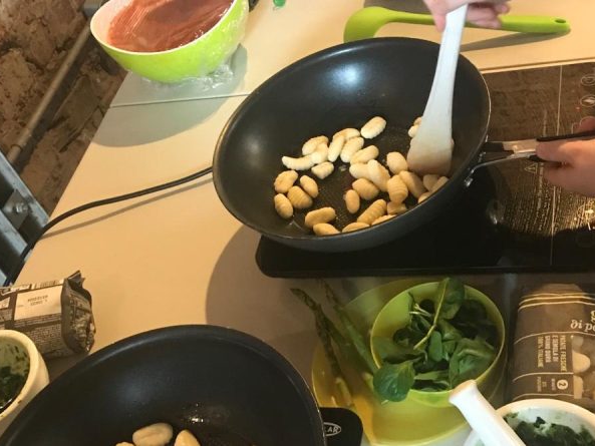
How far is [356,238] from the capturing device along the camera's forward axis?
0.69 metres

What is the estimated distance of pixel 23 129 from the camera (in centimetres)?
137

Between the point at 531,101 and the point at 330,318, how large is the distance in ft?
1.15

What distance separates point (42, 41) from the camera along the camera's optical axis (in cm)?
143

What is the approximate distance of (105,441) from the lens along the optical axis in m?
0.68

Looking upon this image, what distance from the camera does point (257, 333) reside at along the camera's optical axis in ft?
2.49

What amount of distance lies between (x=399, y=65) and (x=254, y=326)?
351 millimetres

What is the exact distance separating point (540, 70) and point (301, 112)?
29cm

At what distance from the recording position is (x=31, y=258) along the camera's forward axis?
96cm

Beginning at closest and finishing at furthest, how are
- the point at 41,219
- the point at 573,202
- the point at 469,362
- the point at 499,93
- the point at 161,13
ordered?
the point at 469,362 < the point at 573,202 < the point at 499,93 < the point at 161,13 < the point at 41,219

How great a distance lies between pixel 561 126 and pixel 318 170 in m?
0.27

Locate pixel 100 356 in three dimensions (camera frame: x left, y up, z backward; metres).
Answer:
(0.18, -0.12, -0.67)

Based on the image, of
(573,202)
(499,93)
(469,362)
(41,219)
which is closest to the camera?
(469,362)

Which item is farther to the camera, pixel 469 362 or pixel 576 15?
pixel 576 15

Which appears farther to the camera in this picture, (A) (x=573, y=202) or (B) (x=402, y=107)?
(B) (x=402, y=107)

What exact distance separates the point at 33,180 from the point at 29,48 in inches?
9.7

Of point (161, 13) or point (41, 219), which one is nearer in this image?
point (161, 13)

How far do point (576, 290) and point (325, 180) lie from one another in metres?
0.32

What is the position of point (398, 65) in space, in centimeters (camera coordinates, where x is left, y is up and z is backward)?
(-12, 19, -87)

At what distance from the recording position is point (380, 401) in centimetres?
65

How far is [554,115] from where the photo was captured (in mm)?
825

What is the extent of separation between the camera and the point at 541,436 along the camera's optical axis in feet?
1.76

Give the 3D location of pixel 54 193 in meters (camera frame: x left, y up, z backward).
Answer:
(0.48, 0.06, -1.48)
